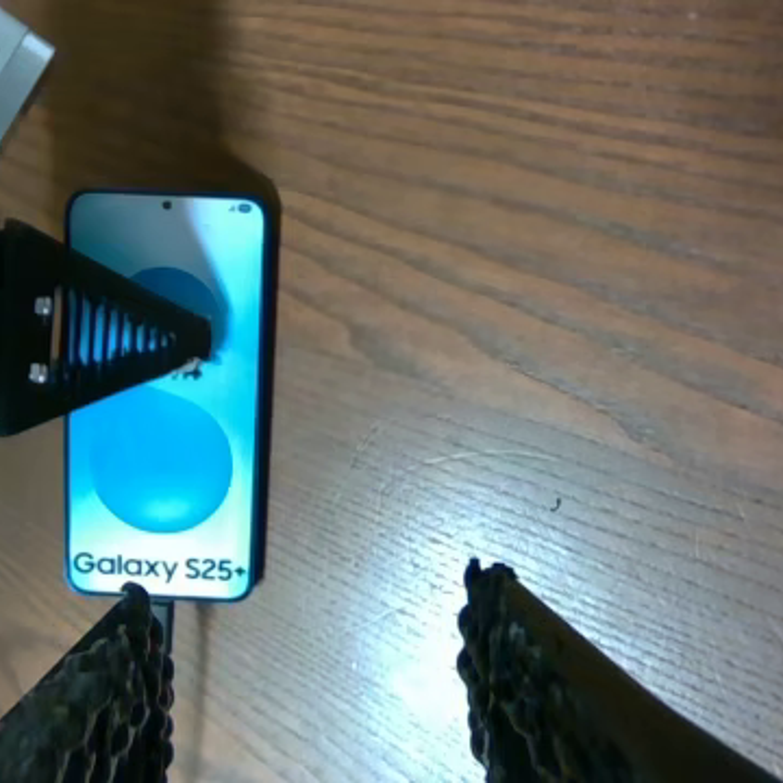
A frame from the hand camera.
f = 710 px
(1) Report the distance the phone lies ahead of the fingertips along the gripper's heading.
Solution: 0.168m
(2) Estimate how far the phone sits to the left or right of the gripper tips.
Solution: left: 0.048m
